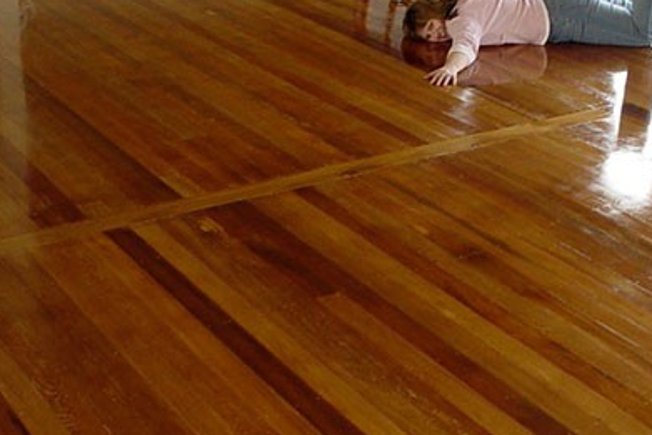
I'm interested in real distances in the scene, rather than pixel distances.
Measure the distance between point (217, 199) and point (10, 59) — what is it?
1601mm

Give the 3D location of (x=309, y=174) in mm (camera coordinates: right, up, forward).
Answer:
(-51, 134, 3950)

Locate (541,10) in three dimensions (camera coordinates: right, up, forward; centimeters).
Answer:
(89, 86, 528)

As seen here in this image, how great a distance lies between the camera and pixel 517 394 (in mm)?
2818

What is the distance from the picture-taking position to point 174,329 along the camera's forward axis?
120 inches

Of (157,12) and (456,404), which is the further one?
(157,12)

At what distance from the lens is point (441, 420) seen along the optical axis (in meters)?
2.71

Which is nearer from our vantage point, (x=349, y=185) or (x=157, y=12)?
(x=349, y=185)

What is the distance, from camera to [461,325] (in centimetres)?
310

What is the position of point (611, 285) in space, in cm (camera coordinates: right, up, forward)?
(74, -18, 330)

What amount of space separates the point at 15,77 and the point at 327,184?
4.94 feet

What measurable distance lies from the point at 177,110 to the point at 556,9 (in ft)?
5.86

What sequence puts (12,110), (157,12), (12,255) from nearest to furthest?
(12,255) → (12,110) → (157,12)

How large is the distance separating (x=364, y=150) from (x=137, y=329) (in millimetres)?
1321

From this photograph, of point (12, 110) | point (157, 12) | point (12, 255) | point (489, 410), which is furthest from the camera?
point (157, 12)

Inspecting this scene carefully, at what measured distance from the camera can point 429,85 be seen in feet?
15.7

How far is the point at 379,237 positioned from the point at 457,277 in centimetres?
31

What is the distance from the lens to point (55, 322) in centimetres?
309

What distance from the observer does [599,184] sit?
3.93 metres

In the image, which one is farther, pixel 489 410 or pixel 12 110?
pixel 12 110

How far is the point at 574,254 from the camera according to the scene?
11.4 ft

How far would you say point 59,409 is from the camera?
9.00 ft

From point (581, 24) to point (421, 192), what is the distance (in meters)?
1.82
